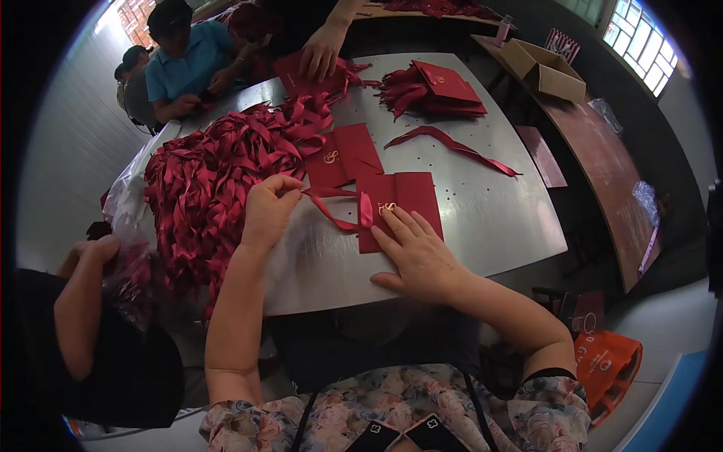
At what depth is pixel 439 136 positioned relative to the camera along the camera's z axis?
0.426 meters

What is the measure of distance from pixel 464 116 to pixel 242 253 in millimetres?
518

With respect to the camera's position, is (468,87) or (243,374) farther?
(468,87)

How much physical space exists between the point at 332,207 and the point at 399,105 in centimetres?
28.0

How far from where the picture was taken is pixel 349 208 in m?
0.398

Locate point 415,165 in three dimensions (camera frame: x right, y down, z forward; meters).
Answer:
(0.085, -0.140, 0.418)

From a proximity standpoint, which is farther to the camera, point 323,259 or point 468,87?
point 468,87

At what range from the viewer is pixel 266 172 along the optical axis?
1.352 feet

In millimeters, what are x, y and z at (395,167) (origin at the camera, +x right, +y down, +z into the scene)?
(47, -133, 416)

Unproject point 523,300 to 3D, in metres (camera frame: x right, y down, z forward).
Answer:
(0.225, 0.091, 0.280)

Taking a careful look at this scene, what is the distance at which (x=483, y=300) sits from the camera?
0.288 m

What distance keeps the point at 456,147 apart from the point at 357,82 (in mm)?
322

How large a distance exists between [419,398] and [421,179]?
370 millimetres

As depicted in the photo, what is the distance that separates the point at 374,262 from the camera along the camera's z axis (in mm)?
370

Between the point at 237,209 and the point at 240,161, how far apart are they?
0.360ft

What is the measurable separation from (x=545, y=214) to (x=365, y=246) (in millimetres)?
368

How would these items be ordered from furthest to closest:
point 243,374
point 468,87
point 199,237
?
point 468,87 > point 199,237 > point 243,374

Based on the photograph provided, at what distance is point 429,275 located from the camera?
12.00 inches

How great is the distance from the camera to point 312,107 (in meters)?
0.463

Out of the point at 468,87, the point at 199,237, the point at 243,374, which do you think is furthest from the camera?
the point at 468,87

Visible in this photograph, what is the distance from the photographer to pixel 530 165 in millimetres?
410

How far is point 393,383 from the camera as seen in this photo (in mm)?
336
